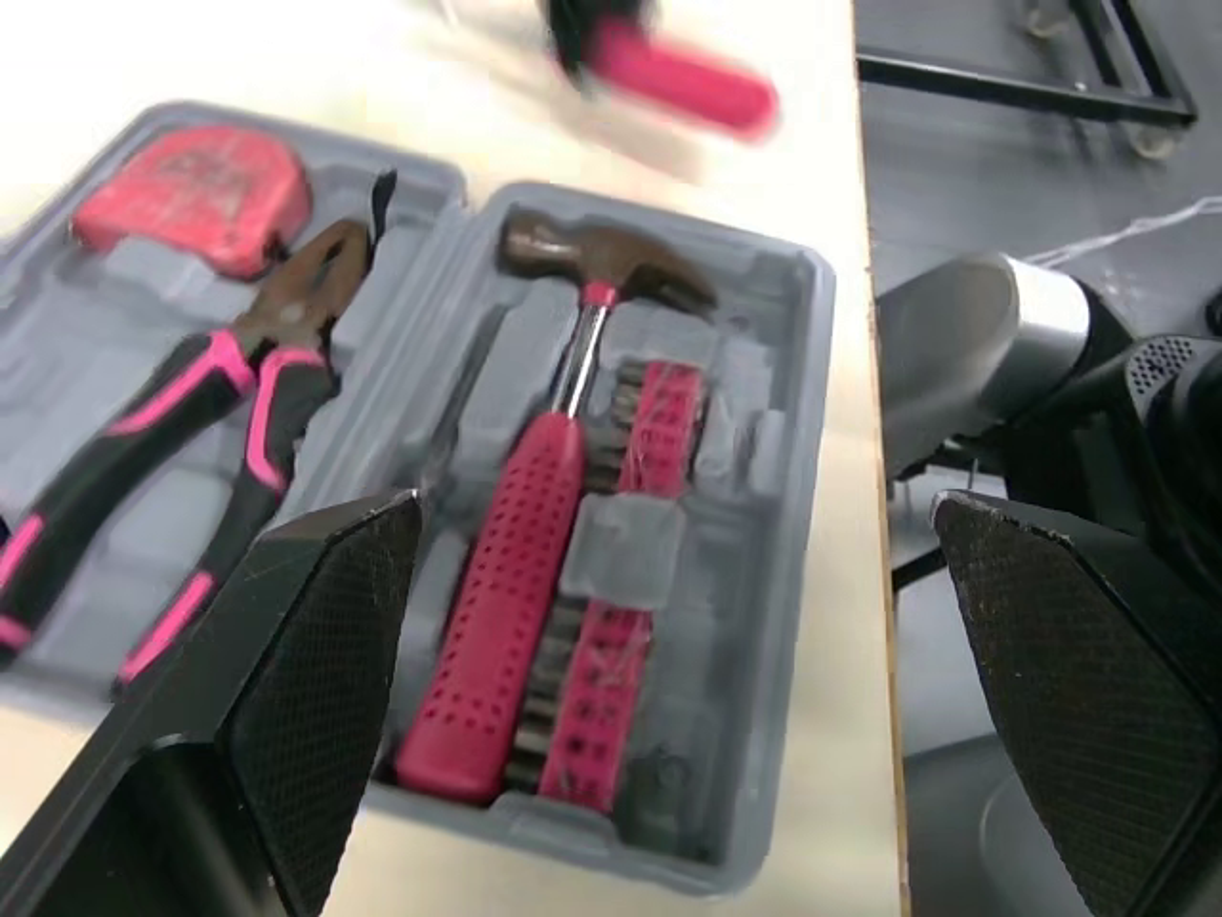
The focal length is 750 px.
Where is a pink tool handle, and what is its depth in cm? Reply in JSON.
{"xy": [451, 755], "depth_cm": 15.9}
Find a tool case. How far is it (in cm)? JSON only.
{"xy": [447, 348], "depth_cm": 22.1}
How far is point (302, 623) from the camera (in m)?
0.064
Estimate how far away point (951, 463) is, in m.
0.390
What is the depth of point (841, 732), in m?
0.184
